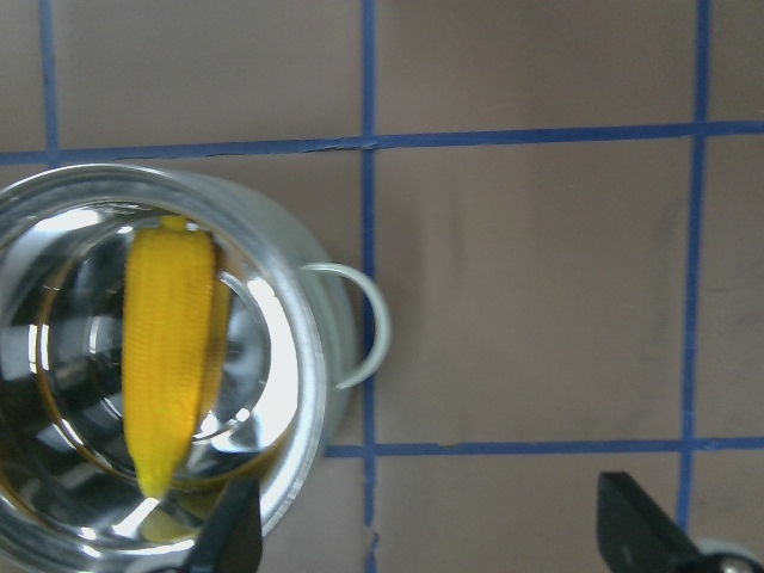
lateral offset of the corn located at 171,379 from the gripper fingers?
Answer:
0.147 m left
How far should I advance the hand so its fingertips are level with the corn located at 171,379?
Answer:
about 0.184 m
